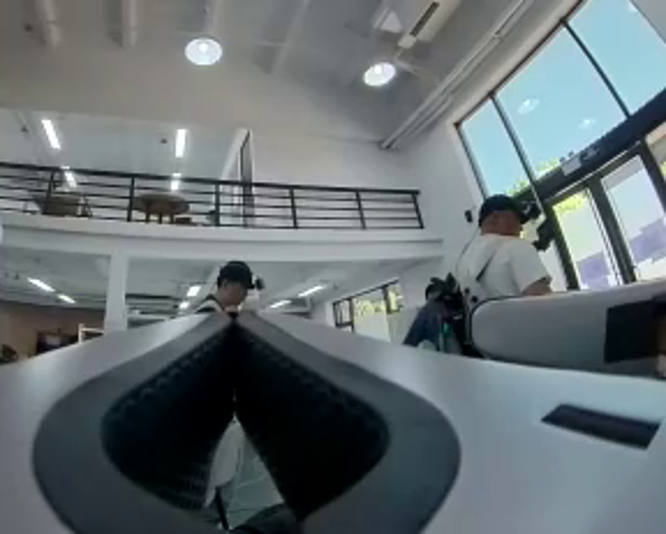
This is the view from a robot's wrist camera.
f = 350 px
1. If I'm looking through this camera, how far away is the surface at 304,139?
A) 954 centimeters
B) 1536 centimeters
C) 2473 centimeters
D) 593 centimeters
D
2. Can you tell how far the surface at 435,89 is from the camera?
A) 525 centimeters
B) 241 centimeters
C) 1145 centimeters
A
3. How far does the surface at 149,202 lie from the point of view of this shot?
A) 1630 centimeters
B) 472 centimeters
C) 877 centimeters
B
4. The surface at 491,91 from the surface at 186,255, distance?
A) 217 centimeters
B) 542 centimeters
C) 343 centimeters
B
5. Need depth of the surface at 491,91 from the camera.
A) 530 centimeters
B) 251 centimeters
A
